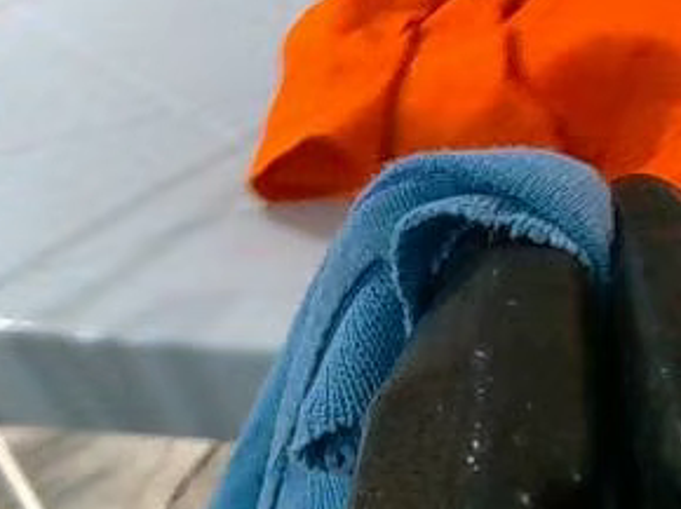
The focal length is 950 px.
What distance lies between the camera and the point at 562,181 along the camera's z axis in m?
0.081

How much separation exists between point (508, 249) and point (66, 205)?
1.088 ft

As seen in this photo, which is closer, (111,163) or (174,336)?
(174,336)

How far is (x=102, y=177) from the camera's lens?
40.6 cm

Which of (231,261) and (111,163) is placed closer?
(231,261)

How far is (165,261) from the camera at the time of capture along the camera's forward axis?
345 mm

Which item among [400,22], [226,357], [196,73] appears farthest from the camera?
[196,73]

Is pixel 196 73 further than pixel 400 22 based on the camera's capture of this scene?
Yes

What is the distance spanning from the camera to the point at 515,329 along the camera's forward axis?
0.066 metres

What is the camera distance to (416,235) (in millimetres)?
79

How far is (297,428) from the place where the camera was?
85mm

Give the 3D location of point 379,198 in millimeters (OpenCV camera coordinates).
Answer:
(3, -5, 85)

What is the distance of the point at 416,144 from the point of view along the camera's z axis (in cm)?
34.2

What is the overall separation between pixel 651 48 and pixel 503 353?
0.283 m

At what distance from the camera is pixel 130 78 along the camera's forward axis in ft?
1.645

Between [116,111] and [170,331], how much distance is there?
0.604 feet

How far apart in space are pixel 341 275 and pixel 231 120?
1.207 feet

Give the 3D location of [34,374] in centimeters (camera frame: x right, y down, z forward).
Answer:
(-9.7, 3.7, 33.1)

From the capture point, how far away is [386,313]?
81 mm

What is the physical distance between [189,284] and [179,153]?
10.3 cm

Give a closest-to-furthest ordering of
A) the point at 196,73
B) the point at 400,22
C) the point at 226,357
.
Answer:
the point at 226,357 → the point at 400,22 → the point at 196,73

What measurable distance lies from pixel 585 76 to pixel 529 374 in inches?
11.10

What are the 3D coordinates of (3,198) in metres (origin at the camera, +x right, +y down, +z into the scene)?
(-0.129, -0.023, 0.396)
